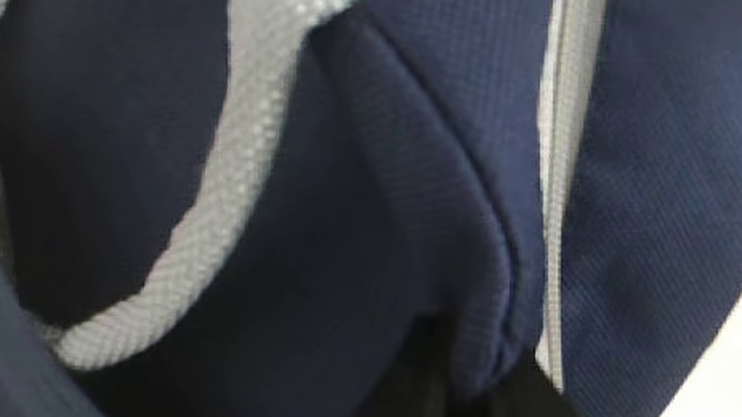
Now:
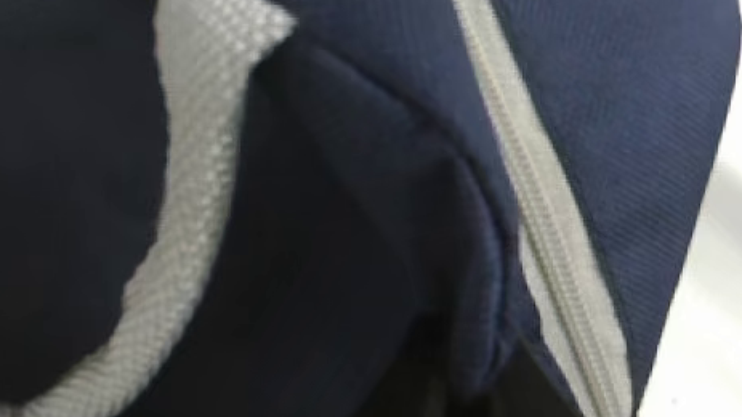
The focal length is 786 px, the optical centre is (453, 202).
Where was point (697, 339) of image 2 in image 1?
out of view
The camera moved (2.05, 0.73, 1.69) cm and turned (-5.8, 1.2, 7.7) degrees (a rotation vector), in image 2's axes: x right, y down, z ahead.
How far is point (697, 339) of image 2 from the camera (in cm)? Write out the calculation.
Same point in image 1: out of view, so can't triangulate
Estimated depth ≈ 41.0 cm
